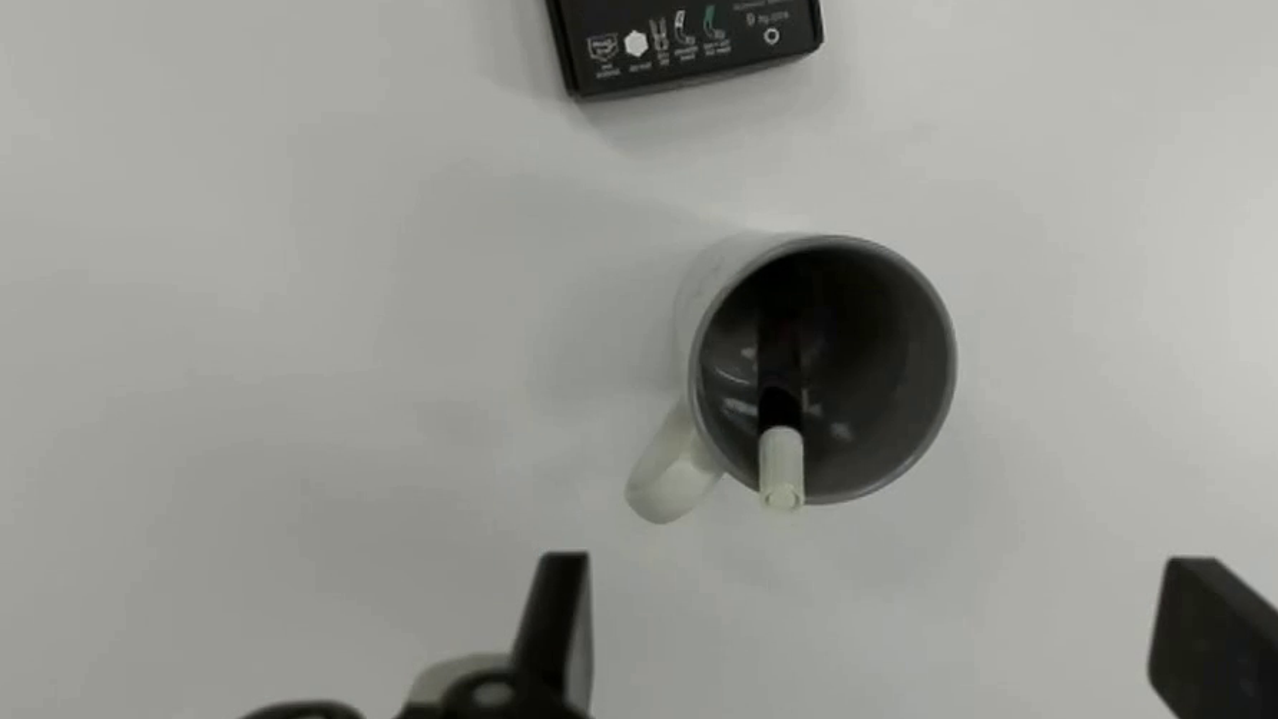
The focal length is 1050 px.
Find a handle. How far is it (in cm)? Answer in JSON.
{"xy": [672, 479], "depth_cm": 35.1}
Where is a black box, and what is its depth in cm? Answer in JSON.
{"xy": [672, 17], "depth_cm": 37.6}
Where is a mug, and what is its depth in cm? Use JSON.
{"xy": [877, 335], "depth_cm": 35.7}
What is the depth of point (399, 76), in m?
0.40
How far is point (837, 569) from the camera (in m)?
0.48
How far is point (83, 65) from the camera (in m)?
0.39
